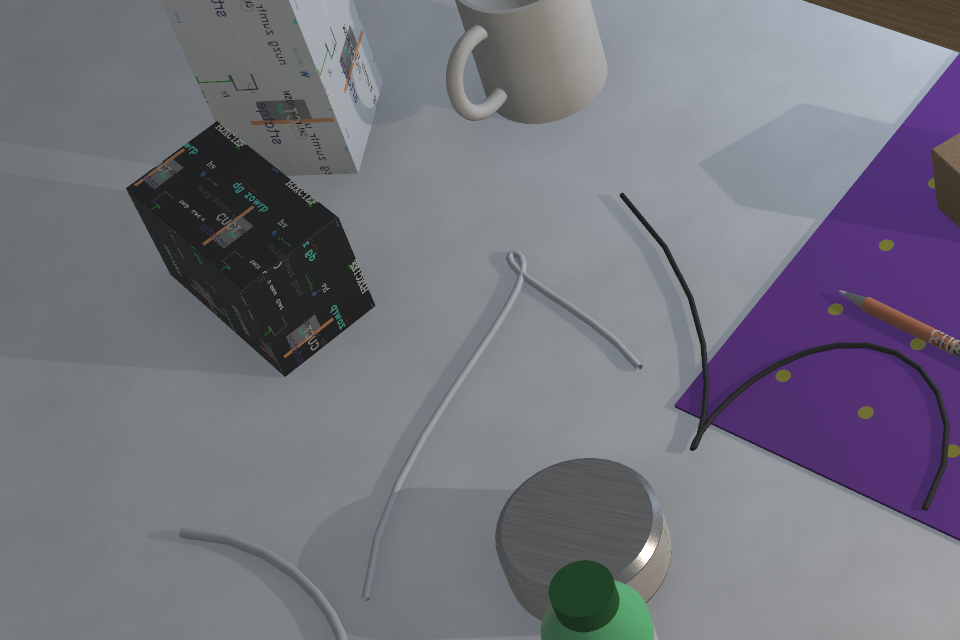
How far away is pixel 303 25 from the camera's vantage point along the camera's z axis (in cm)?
126.7

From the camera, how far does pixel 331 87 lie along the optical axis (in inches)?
51.56

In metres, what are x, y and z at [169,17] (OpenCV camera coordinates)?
(-0.177, -0.173, 1.274)

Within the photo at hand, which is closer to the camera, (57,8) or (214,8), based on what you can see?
(214,8)

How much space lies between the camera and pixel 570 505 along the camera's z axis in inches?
43.91

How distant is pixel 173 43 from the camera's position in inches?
57.98

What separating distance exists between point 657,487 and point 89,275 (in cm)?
40.0

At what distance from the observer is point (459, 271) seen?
1282 millimetres

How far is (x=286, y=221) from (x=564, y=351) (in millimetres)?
169

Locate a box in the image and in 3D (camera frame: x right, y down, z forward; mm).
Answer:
(252, 247), at (-125, -40, 1223)

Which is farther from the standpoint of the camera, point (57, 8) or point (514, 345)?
point (57, 8)

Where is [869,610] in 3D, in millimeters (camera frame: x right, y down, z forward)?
(188, 140, 1078)

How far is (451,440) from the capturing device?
1205mm

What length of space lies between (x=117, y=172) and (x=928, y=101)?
0.50 m

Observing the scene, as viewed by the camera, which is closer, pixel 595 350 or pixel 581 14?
pixel 595 350

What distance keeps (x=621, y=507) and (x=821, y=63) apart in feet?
1.15

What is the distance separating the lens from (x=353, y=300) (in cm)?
126.5

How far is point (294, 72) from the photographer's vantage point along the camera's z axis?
1.29 meters
